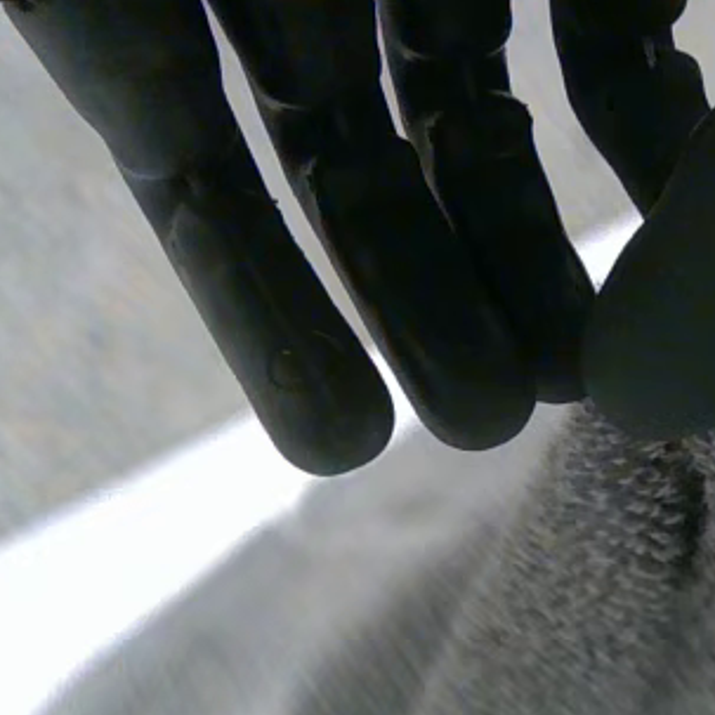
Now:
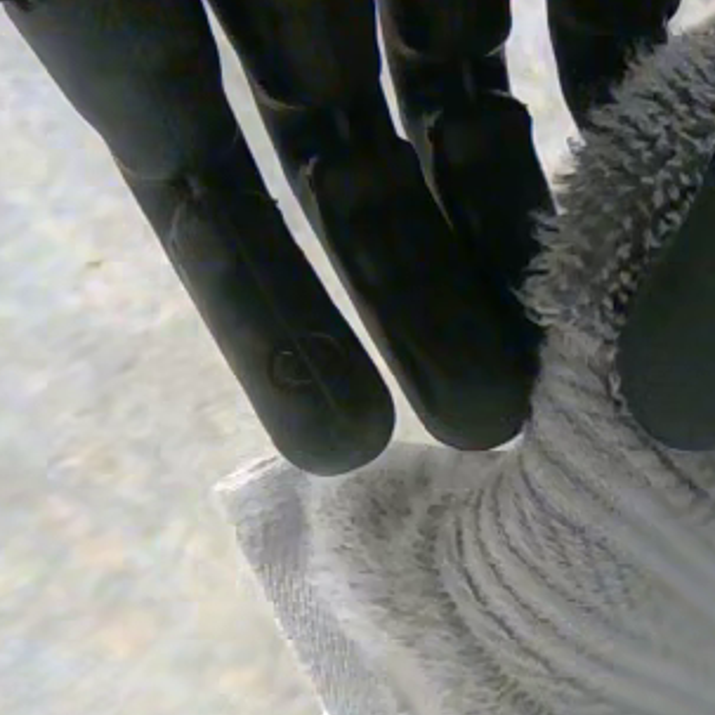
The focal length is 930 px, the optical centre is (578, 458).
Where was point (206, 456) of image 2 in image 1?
[62, 217]
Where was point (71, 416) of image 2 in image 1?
out of view
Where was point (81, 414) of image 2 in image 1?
out of view
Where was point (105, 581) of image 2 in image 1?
out of view
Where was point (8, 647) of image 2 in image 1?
out of view
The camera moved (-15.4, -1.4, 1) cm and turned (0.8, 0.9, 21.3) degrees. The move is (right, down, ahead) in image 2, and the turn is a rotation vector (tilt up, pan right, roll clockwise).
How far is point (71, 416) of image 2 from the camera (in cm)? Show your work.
Same point in image 1: out of view, so can't triangulate
Depth by eye ~ 59.2 cm
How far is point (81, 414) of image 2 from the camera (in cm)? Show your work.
Same point in image 1: out of view, so can't triangulate
Depth by eye ~ 59.4 cm
